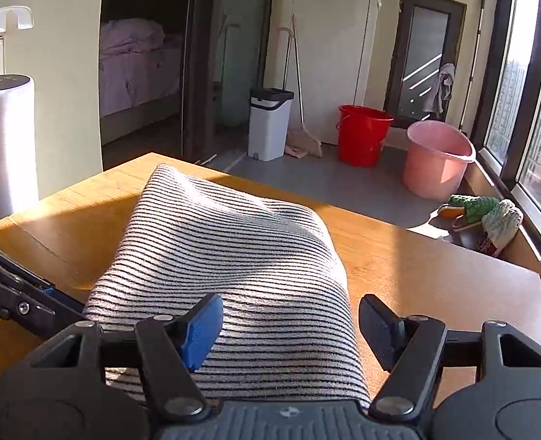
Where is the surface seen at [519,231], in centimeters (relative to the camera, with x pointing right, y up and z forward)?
(97.6, -4.7, 116.3)

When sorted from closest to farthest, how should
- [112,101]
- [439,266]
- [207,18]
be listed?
1. [439,266]
2. [207,18]
3. [112,101]

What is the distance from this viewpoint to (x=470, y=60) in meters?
1.872

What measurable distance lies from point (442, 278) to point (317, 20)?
2.152m

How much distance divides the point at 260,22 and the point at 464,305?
2.285 m

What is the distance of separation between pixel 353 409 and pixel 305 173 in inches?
74.97

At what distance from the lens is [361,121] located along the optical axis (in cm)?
198.2

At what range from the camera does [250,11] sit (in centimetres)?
201.2

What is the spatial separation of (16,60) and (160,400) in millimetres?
778

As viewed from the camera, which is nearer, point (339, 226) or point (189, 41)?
point (339, 226)

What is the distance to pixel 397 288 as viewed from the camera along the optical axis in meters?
0.306

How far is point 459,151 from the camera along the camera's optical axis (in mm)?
1852

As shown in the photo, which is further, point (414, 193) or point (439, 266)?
point (414, 193)

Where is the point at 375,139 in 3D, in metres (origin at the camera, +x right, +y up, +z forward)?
(0.623, 0.479, 2.034)

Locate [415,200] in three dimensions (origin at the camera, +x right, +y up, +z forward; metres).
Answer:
(0.761, 0.104, 1.772)

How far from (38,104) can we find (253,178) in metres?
1.241

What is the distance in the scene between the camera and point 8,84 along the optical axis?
13.51 inches

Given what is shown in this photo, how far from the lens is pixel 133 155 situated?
1.821 meters

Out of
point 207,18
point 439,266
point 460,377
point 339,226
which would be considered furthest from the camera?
point 207,18

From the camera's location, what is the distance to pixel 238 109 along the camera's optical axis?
228.1 cm

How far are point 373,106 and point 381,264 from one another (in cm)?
215.1

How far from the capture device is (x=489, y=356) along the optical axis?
64mm

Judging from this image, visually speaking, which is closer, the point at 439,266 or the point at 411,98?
the point at 439,266
